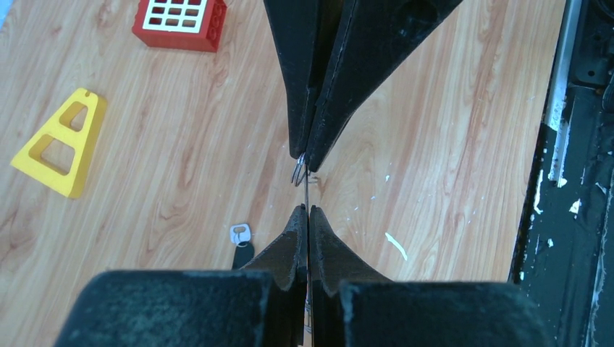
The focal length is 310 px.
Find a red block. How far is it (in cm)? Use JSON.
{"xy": [179, 24], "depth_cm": 36.0}
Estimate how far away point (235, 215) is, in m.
0.351
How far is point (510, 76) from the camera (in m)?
0.336
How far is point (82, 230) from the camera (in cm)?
37.3
